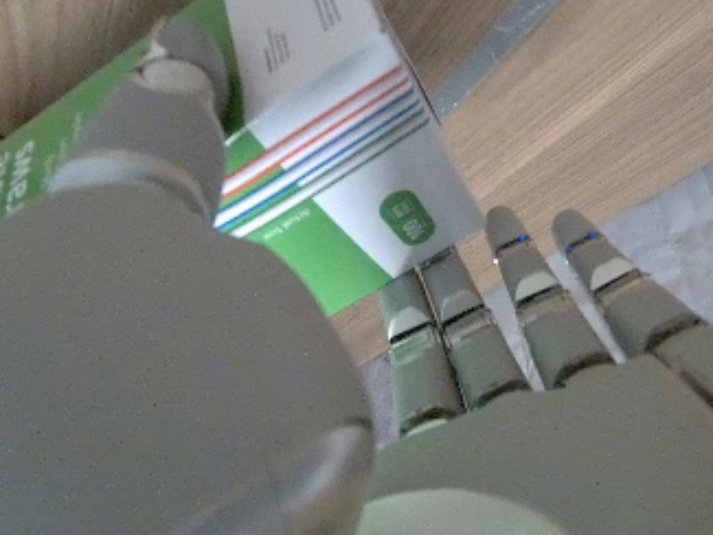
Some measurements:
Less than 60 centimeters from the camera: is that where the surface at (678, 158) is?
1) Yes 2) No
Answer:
1) Yes
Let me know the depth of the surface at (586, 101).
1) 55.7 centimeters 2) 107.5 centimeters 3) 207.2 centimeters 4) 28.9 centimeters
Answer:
4) 28.9 centimeters
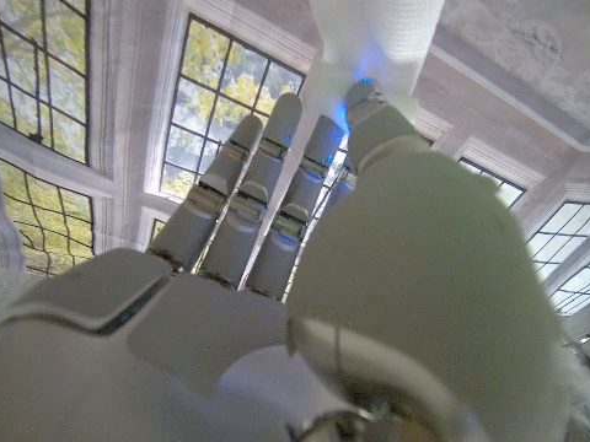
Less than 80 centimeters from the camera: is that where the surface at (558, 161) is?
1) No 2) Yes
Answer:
2) Yes
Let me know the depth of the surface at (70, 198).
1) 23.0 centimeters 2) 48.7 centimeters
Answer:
2) 48.7 centimeters
